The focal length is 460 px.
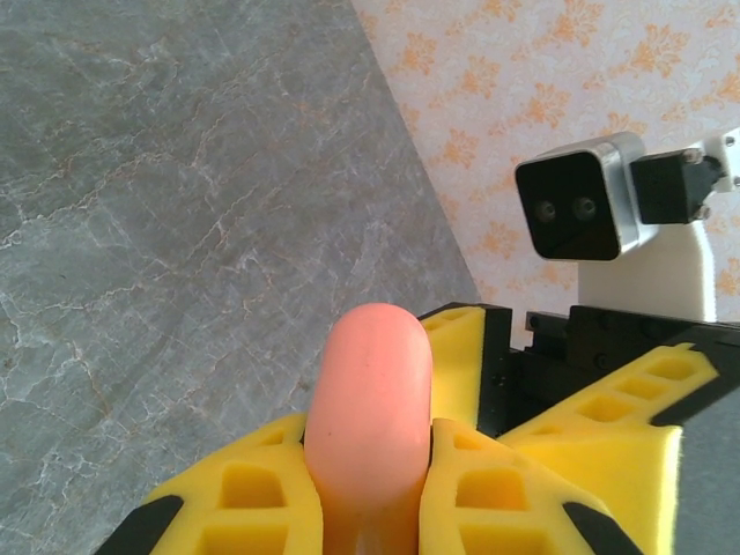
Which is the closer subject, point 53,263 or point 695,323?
point 695,323

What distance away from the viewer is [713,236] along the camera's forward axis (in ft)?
1.703

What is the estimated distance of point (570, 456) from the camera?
0.098 meters

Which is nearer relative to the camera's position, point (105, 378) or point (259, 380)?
point (105, 378)

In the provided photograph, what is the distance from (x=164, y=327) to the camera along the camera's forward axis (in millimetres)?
263

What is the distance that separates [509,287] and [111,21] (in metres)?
0.566

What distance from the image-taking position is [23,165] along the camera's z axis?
229 mm

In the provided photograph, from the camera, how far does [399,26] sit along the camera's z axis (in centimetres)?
62.0

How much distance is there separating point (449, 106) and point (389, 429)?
626 mm

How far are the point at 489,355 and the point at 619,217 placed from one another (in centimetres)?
7.6

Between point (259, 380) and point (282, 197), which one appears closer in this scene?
point (259, 380)

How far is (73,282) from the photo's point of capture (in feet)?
0.761

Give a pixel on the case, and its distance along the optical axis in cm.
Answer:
[370, 399], 7.0 cm

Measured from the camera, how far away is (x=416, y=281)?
505 mm

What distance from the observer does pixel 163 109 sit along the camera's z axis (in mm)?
305

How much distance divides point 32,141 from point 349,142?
0.299m

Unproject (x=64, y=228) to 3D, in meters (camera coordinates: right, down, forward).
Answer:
(-0.157, -0.026, 0.236)

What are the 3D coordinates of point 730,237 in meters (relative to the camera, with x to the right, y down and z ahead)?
(0.416, -0.047, 0.512)
